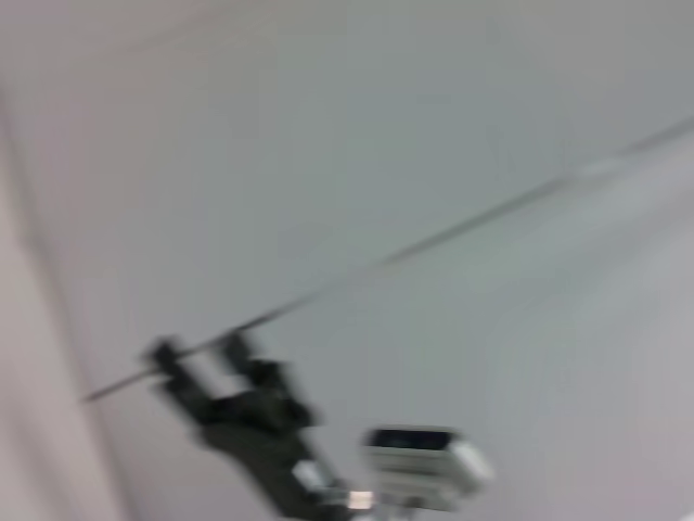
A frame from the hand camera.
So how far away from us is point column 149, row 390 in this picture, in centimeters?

69.6 cm.

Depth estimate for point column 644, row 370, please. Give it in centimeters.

71.0 cm.

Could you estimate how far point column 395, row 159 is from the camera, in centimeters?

77.6 cm.

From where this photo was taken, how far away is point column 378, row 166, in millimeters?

774 mm.

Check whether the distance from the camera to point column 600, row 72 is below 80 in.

Yep.

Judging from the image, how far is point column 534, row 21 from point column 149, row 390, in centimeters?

63.4 cm.

